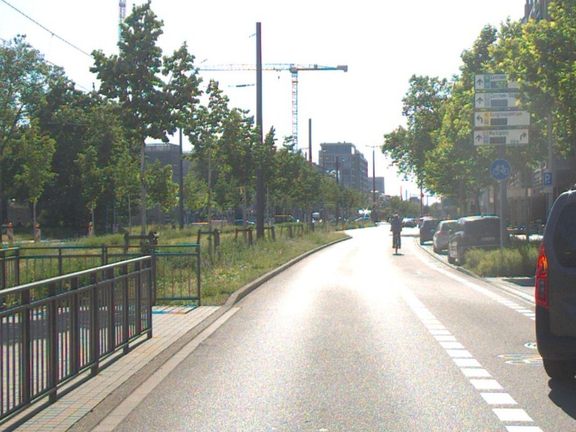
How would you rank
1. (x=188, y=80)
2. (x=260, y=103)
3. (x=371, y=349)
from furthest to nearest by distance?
(x=260, y=103)
(x=188, y=80)
(x=371, y=349)

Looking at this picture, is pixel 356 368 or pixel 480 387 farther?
pixel 356 368

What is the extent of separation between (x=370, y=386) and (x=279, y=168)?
42084 mm

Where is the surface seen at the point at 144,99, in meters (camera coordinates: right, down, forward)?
(-2.80, -2.17, 20.05)

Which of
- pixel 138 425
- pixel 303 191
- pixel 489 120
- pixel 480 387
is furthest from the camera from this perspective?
pixel 303 191

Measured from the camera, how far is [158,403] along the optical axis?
8213 millimetres

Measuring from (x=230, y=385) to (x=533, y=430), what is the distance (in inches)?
118

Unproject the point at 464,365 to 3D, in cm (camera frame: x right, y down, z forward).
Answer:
(178, 144, 1024)

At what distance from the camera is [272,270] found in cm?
2748

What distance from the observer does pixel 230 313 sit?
15.7 metres

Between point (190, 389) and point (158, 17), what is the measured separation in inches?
490

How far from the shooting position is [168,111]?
20.0 m

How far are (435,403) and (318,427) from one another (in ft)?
5.05

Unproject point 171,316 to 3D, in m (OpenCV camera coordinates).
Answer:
(-1.69, 1.39, 14.98)

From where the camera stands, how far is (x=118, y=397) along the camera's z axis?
8460 millimetres

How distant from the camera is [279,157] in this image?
166 ft

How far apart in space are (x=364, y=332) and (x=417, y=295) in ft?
21.9

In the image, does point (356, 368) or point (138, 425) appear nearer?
point (138, 425)

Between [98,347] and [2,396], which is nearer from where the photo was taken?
[2,396]

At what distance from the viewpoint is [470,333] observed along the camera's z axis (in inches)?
521

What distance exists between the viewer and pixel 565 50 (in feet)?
96.6

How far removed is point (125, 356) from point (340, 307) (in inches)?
266

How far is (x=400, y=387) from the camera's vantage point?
904 cm
